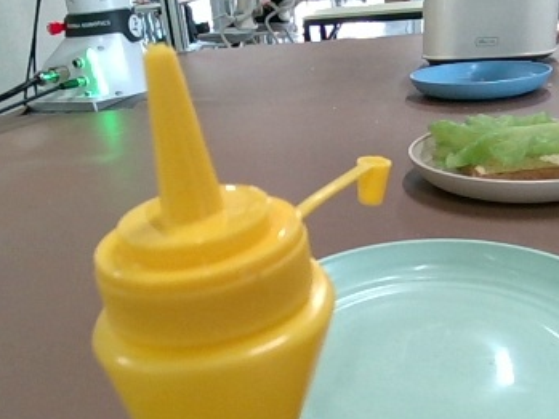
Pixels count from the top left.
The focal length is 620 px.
Measured from the camera, the closer of pixel x=173, y=384 and pixel x=85, y=151 is pixel x=173, y=384.
Along the camera's viewing axis, pixel x=205, y=59 is 1.576 m out.
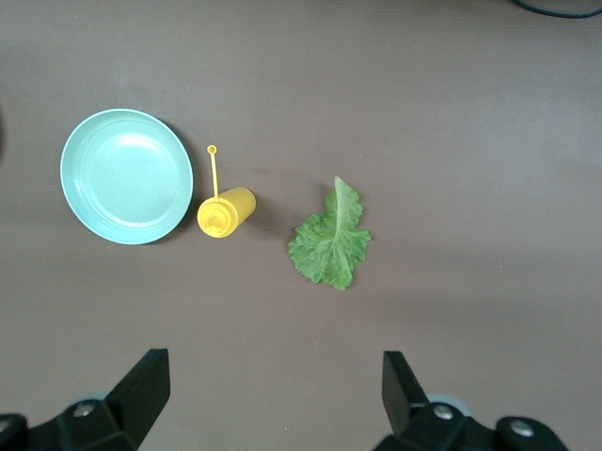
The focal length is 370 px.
Along the camera's viewing axis, pixel x=295, y=146 is 0.539 m out.
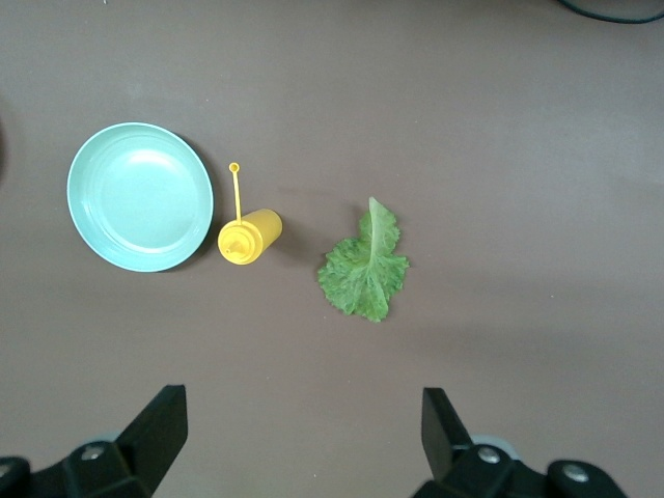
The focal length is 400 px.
Along the camera's viewing axis, pixel x=309, y=419 is 0.613 m out.
